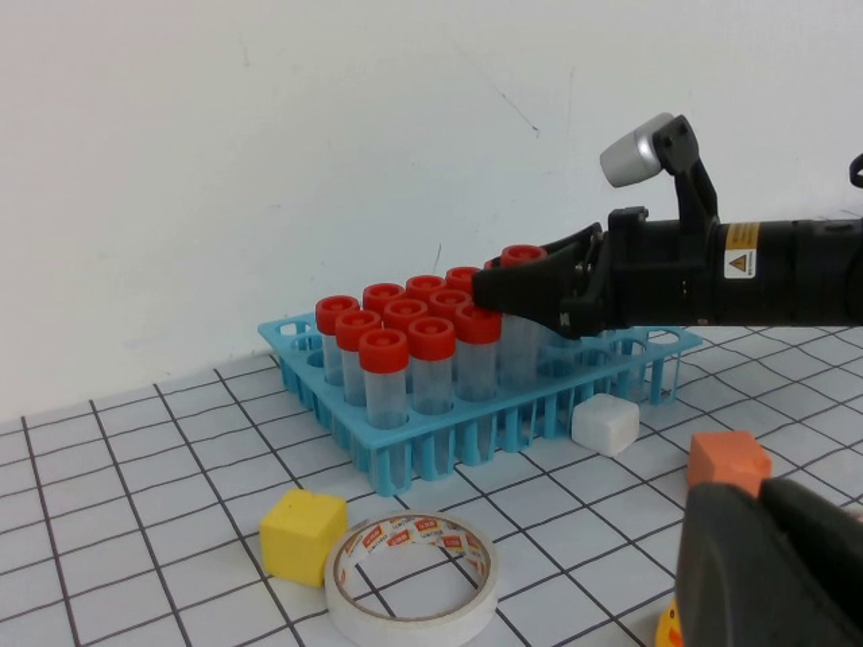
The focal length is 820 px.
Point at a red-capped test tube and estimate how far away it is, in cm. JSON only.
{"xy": [331, 306], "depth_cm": 55.4}
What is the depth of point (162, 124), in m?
0.623
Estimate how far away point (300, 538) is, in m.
0.441
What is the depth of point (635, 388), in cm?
63.7
